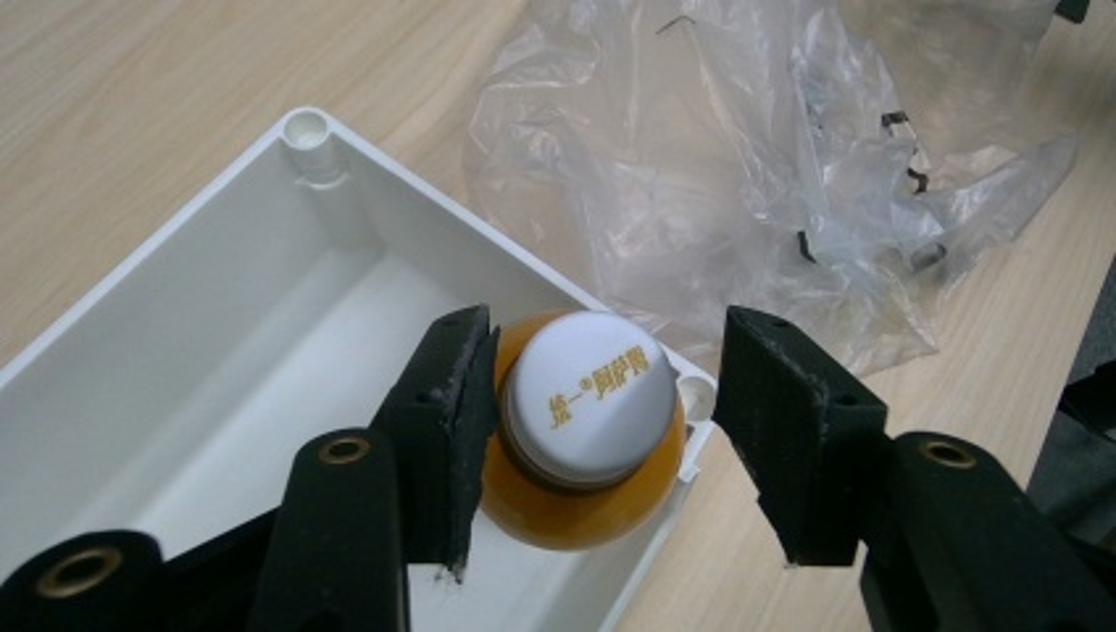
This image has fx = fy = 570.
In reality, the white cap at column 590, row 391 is 28 mm wide.
